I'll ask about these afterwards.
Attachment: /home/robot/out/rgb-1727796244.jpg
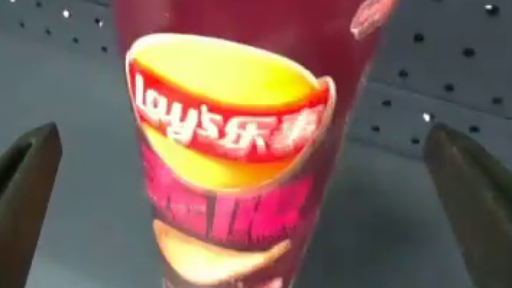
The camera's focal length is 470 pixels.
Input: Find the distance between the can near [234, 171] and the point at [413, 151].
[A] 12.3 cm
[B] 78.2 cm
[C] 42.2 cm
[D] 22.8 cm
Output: D
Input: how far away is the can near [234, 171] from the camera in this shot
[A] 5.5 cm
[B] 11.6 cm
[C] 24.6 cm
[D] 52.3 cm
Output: B
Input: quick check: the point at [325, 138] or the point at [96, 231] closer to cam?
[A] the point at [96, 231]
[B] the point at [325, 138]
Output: B
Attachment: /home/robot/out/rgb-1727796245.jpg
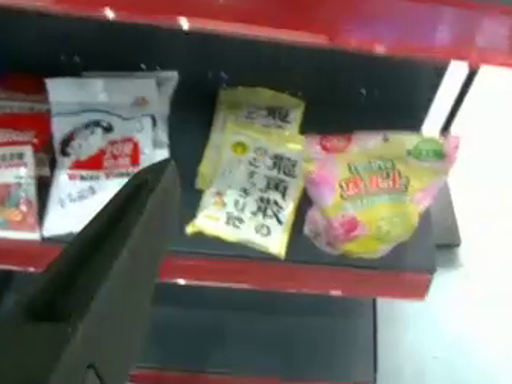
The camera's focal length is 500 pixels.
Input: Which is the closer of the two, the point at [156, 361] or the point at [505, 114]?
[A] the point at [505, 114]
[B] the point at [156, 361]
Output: B
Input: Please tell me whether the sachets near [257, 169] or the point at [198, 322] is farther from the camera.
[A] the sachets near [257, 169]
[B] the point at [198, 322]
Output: B
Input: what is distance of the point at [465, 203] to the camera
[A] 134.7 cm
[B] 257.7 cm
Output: A
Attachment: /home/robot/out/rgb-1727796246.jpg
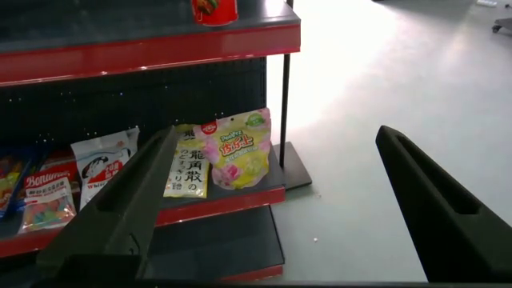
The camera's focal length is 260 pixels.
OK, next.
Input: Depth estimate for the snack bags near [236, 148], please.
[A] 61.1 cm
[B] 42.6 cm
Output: A
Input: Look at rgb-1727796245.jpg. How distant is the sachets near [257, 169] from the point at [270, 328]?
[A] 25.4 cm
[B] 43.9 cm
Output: B
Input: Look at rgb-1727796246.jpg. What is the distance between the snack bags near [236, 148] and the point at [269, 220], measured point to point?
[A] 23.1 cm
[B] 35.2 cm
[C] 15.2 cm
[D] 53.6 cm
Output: D
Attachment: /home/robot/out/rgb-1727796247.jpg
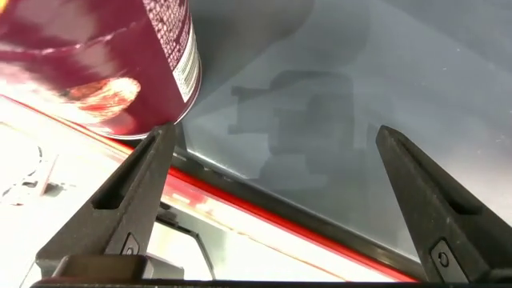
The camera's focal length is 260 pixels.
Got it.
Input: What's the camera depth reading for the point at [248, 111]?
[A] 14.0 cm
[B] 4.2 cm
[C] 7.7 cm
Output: A
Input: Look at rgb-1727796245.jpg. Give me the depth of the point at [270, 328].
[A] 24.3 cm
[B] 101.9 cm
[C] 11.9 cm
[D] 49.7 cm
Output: B
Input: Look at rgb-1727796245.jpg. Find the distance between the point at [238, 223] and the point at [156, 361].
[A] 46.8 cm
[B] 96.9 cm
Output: A
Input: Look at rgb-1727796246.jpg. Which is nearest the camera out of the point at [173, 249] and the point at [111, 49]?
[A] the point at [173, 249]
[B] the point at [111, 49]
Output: B
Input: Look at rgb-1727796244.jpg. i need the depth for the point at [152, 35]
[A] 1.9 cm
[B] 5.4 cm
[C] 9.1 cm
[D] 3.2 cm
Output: C
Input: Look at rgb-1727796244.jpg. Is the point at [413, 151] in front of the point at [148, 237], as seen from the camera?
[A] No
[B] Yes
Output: A
